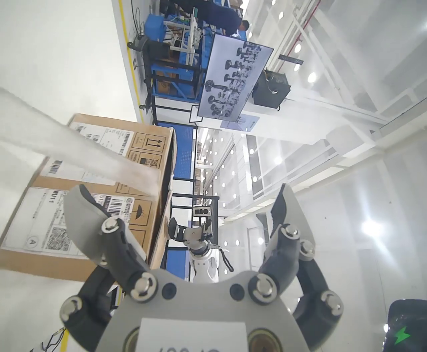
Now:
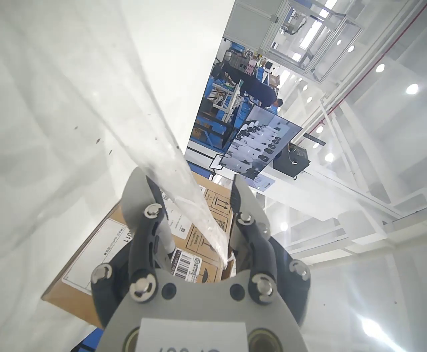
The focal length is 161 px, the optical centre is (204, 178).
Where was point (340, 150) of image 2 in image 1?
[321, 67]
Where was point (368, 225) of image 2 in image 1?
[356, 138]
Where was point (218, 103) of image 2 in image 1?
[175, 44]
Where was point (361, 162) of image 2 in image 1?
[343, 74]
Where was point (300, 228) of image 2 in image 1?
[292, 157]
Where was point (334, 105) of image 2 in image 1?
[308, 15]
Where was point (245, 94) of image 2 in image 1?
[205, 24]
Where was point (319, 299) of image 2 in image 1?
[319, 214]
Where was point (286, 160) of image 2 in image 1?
[266, 91]
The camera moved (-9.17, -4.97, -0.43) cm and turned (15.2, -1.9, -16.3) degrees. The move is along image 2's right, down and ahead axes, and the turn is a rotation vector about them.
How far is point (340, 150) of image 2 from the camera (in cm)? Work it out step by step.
Match in image 1: (321, 67)
Lens distortion: too large to triangulate
Depth ≈ 435.4 cm
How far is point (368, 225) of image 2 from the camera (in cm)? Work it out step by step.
Match in image 1: (356, 138)
Lens distortion: too large to triangulate
Depth ≈ 338.4 cm
